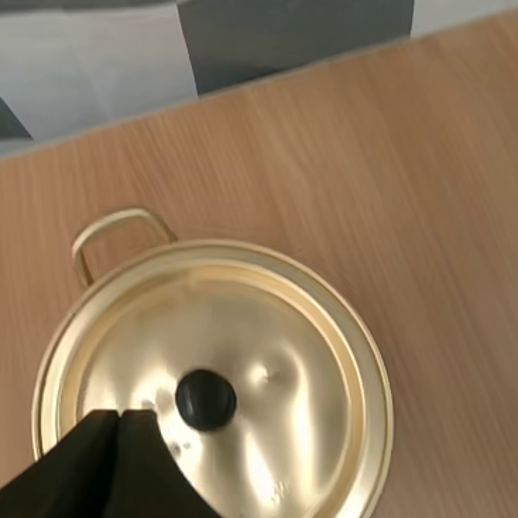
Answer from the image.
(1) Q: distance between the lid @ x=299, y=410 and the black knob @ x=205, y=395?
a) 0.5 cm b) 4.8 cm c) 1.1 cm d) 2.3 cm
Solution: b) 4.8 cm
(2) How wide does the black knob @ x=205, y=395 measure?
a) 2.7 cm b) 5.3 cm c) 1.4 cm
Solution: a) 2.7 cm
(3) how far away is the black knob @ x=205, y=395 from the camera in this shot
a) 38.6 cm b) 23.3 cm
Solution: b) 23.3 cm
(4) Tell me the distance from the viewpoint to the lid @ x=299, y=410.
a) 25.1 cm b) 13.7 cm
Solution: a) 25.1 cm
